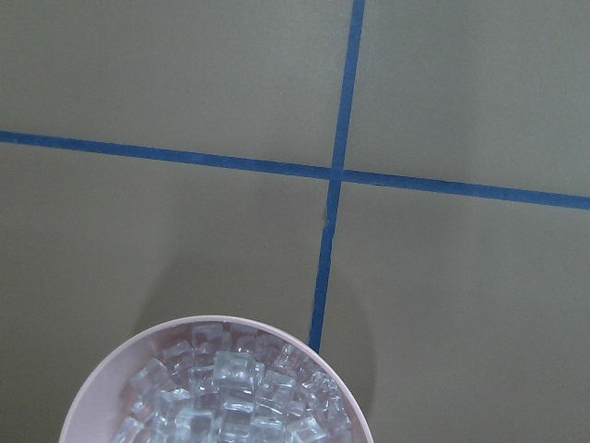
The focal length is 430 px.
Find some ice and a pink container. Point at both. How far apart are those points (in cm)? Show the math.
Ice: pixel (234, 368), depth ≈ 28.4 cm
Pink container: pixel (103, 401), depth ≈ 29.4 cm
Offset in the image plane ≈ 9.6 cm
Depth offset = 29.4 - 28.4 = 1.0 cm
Total distance = √(offset in the image plane² + depth offset²) = √(9.6² + 1.0²) = 9.7 cm
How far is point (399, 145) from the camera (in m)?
0.36
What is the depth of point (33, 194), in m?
0.38
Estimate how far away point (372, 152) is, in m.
0.36
